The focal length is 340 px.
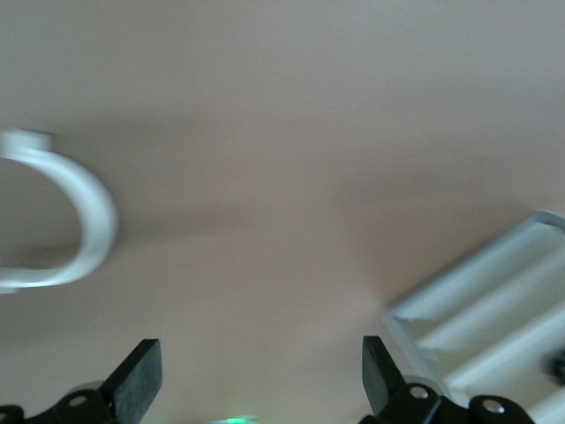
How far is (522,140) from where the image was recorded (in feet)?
1.48

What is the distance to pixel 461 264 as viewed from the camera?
20.14 inches

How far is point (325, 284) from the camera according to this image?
499mm

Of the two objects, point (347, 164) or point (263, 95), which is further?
point (347, 164)

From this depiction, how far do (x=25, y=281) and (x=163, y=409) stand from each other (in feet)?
0.99

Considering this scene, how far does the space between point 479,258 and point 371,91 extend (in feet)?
0.98

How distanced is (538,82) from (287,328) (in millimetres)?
469

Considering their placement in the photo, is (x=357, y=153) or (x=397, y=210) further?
(x=397, y=210)

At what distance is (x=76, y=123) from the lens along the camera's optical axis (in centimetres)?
35.3

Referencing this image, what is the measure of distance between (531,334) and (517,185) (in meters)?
0.20

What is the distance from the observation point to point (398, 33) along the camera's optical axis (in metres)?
0.37

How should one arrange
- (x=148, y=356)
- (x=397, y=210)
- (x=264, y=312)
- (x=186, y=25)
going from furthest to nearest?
(x=264, y=312), (x=397, y=210), (x=186, y=25), (x=148, y=356)

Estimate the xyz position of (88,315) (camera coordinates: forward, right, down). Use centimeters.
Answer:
(45.2, -26.2, 13.3)

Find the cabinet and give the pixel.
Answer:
(494, 328)

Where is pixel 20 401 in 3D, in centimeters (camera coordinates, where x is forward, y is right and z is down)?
(49.1, -38.1, 26.7)

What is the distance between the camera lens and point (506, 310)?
0.45 m

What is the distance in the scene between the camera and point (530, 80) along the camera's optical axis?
418 millimetres

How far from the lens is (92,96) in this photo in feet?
1.13
